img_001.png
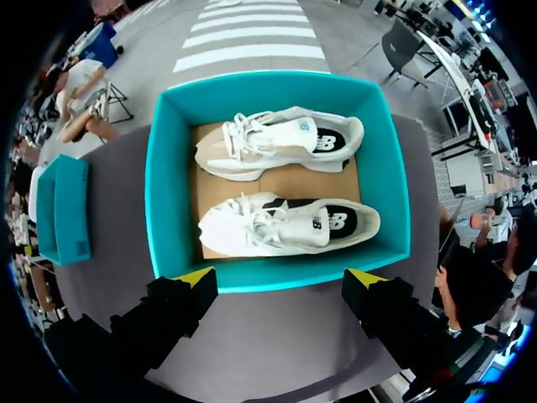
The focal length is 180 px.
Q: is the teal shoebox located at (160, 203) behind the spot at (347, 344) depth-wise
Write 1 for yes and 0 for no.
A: 0
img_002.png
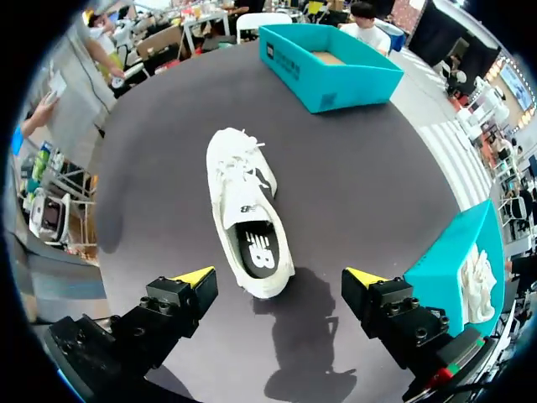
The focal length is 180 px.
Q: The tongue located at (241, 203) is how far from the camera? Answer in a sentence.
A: In camera coordinates, the tongue located at (241, 203) has a depth of 20.5 centimeters.
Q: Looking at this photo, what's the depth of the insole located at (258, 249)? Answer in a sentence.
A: The insole located at (258, 249) lies at roughly 25.1 centimeters from the camera.
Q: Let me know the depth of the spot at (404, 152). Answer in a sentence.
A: The z-distance from the camera to the spot at (404, 152) is 36.5 centimeters.
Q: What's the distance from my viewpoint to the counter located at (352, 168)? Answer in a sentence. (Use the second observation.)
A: Relative to the camera, the counter located at (352, 168) sits at a depth of 33.8 centimeters.
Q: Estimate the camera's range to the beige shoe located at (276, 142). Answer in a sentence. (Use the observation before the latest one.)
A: The camera sees the beige shoe located at (276, 142) at a depth of 24.7 centimeters.
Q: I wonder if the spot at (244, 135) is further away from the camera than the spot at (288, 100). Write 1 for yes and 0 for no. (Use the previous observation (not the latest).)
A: 0
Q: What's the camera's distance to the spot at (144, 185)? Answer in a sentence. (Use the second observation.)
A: From where the picture was taken, the spot at (144, 185) is about 31.0 centimeters away.
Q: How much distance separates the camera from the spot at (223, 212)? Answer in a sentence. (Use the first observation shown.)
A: The camera is separated from the spot at (223, 212) by 25.5 centimeters.
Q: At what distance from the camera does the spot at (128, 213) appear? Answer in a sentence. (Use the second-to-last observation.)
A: The spot at (128, 213) appears at a camera distance of 30.6 centimeters.
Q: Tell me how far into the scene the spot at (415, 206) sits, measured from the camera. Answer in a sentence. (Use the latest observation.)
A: Measured from the camera, the spot at (415, 206) is 31.9 centimeters away.
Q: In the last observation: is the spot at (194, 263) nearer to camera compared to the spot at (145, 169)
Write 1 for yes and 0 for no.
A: 1
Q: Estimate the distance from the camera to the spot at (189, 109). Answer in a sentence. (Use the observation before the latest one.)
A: In camera coordinates, the spot at (189, 109) has a depth of 25.4 centimeters.
